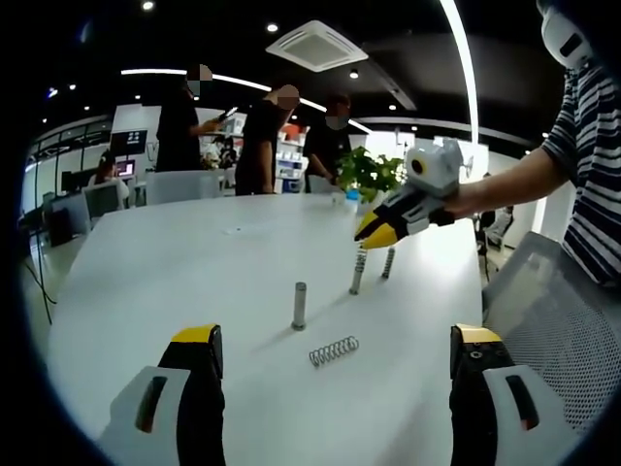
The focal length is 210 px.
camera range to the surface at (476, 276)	415mm
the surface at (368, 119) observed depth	4395mm
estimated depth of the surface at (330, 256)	442mm
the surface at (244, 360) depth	161mm
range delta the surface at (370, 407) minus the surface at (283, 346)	-62mm
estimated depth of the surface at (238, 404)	114mm
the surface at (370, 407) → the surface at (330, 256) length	331mm
